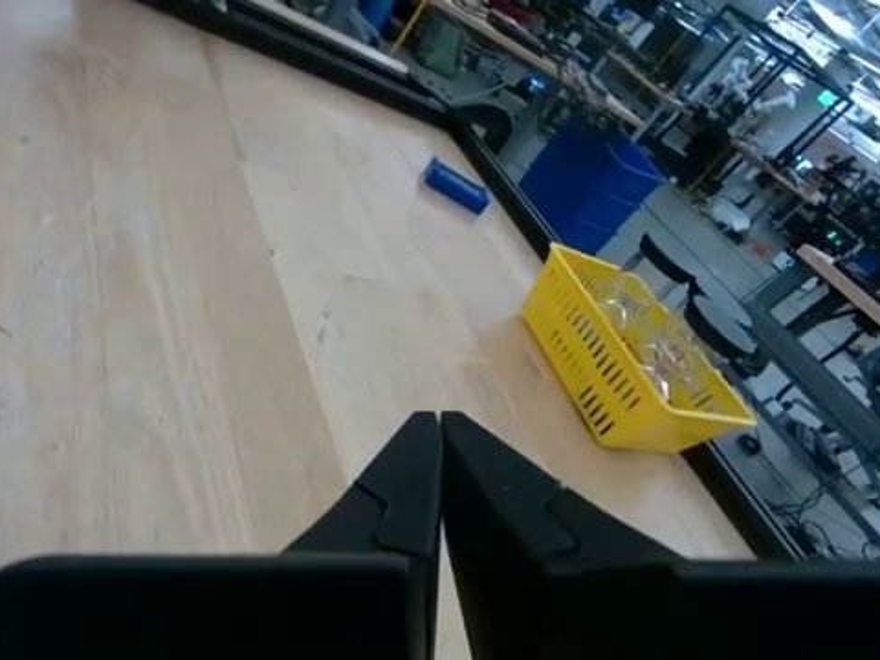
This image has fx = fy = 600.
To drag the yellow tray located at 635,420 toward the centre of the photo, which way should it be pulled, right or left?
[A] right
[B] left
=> B
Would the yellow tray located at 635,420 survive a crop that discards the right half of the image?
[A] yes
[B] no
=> B
